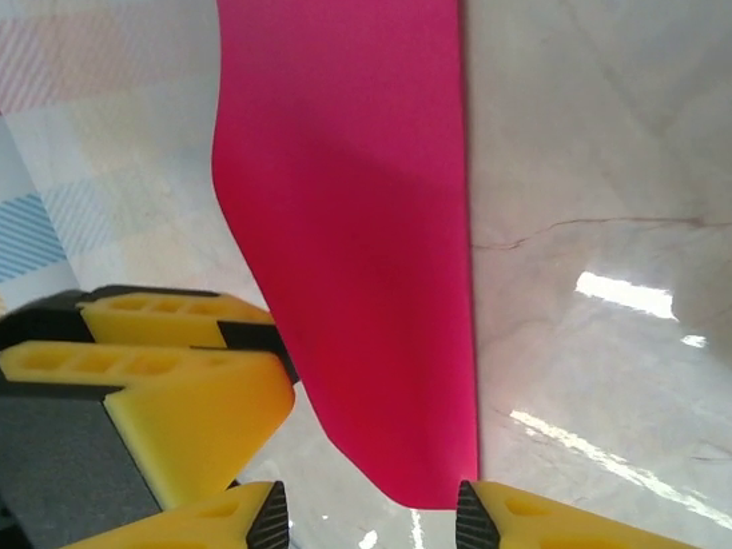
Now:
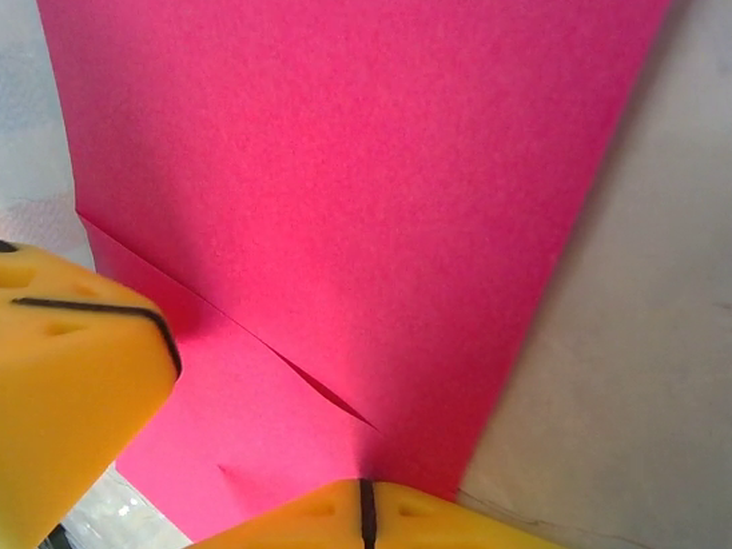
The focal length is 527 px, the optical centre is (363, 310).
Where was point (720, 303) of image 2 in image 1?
[540, 41]
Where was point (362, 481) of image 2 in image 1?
on the gripper
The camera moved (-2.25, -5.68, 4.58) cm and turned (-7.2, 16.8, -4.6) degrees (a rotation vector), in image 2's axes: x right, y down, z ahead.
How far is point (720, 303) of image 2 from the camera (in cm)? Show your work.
In image 1: (540, 41)
Lens distortion: small
Without the rotation = (540, 41) rotated by (7.2, -16.8, 4.6) degrees = (409, -19)
Disparity in y = -19 - 303 = -322 px
Pixels from centre = -19 - 310 = -329 px
Depth = (focal length × move down - pixels from centre × move ahead) / disparity = (527 × (-5.68) - (-329) × 4.58) / (-322) = (-2993.36 - (-1506.82)) / (-322) = -1486.54 / (-322) = 4.6 cm
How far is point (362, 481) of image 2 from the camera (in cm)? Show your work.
In image 1: it moves with the camera, so can't triangulate
Depth by eye ≈ 8.8 cm
